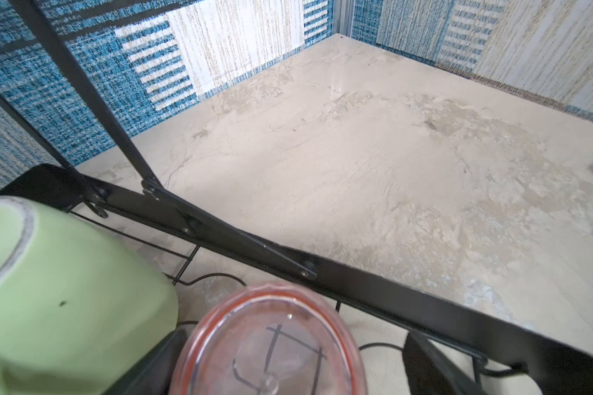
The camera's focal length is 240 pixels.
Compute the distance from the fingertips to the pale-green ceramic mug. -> It measures 0.092 m.
